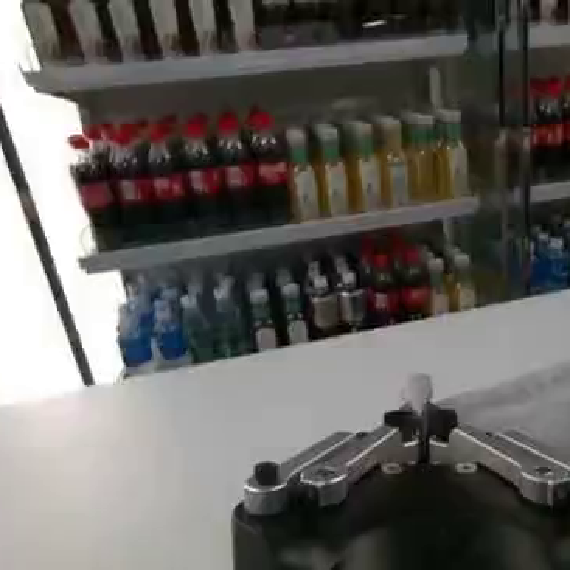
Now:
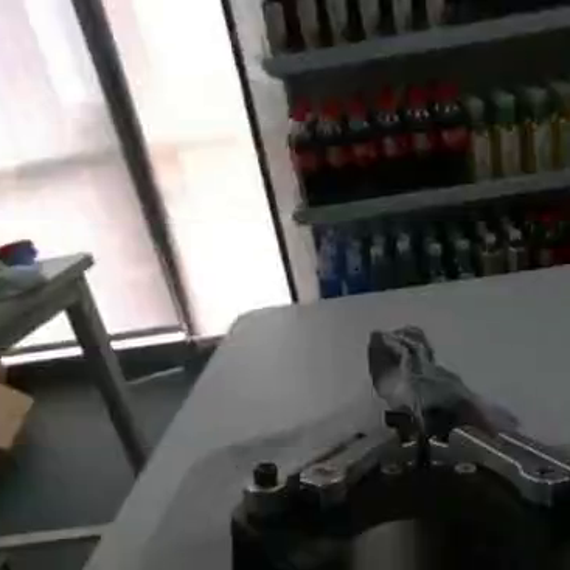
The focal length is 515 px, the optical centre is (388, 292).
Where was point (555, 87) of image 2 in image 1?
[380, 122]
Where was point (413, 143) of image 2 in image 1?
[226, 178]
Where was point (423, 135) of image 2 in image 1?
[237, 169]
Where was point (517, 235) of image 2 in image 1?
[351, 277]
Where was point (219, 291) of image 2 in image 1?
[9, 350]
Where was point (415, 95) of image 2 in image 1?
[227, 124]
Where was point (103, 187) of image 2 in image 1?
out of view
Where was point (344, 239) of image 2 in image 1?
[150, 289]
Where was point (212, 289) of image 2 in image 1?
out of view
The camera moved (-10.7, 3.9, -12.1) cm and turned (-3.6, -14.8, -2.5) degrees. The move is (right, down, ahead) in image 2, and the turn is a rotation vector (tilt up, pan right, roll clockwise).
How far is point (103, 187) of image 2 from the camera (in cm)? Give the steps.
Same point in image 1: out of view, so can't triangulate
Depth ~ 196.6 cm
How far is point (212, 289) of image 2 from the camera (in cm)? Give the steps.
Same point in image 1: out of view, so can't triangulate
Depth ~ 210.7 cm
